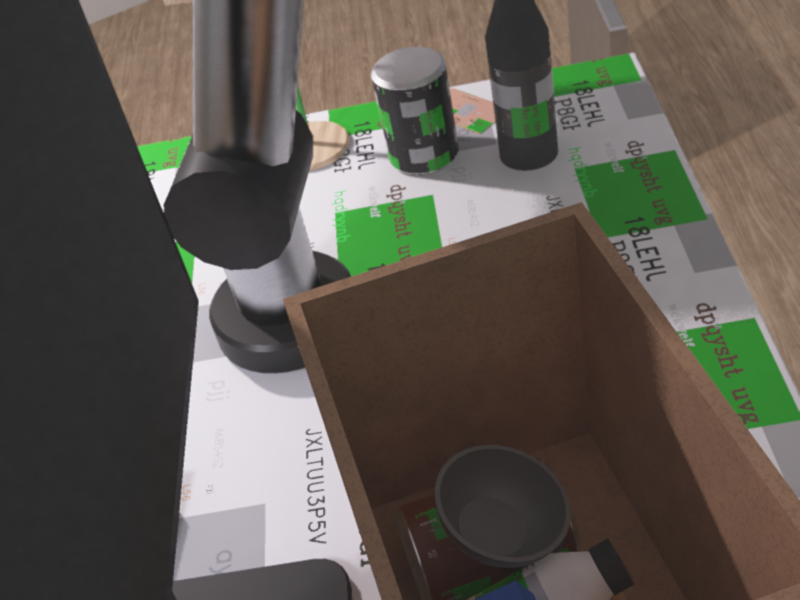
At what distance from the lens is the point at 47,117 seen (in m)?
0.553

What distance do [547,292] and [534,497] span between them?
0.137m

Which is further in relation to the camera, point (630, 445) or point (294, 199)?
point (294, 199)

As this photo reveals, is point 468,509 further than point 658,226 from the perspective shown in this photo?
No

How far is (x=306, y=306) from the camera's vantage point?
671mm

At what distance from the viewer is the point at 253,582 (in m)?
0.777

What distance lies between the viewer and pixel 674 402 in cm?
61.3

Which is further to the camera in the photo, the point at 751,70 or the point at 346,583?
the point at 751,70

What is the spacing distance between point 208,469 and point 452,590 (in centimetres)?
25.9

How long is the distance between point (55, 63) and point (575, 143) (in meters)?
0.643

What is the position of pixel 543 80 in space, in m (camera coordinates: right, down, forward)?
(0.136, -0.207, 1.026)

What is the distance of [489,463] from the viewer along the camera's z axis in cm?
68.0

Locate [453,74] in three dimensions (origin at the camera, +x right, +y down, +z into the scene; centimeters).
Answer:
(12.5, -52.8, 254.2)

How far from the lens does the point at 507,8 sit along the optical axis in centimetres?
98.2

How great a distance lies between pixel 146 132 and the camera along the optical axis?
2.579m

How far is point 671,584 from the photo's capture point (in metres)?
0.729

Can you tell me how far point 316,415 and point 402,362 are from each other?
19.2cm

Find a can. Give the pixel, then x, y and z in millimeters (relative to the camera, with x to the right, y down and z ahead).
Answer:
(416, 110), at (16, -184, 1055)
